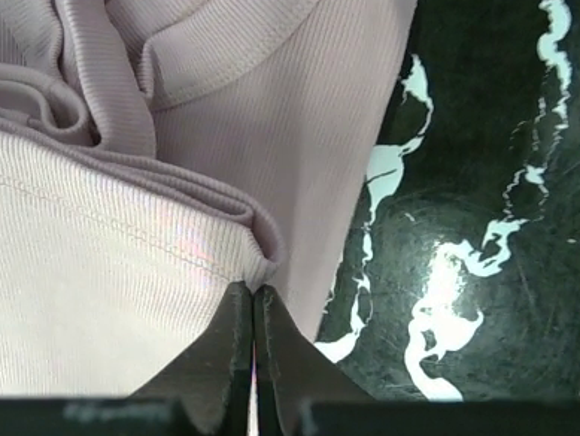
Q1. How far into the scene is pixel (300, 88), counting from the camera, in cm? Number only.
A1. 18.2

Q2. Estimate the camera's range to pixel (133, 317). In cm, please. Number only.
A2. 17.9

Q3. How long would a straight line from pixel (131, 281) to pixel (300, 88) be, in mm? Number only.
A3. 78

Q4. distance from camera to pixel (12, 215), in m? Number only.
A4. 0.169

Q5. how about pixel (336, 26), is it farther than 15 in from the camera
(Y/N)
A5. N.

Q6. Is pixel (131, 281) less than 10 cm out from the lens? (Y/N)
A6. N.

